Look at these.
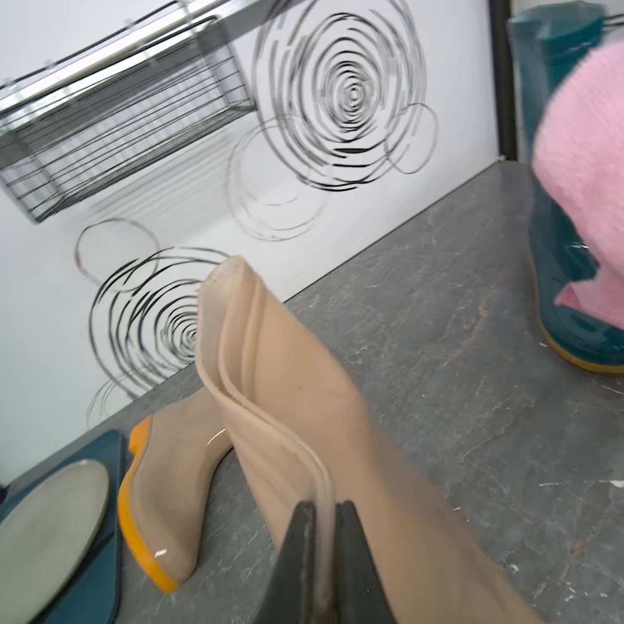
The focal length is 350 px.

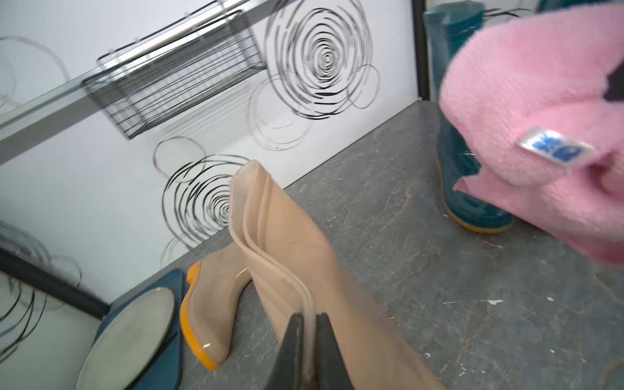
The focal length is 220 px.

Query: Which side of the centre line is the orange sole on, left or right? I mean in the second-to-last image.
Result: left
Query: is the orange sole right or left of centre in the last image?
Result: left
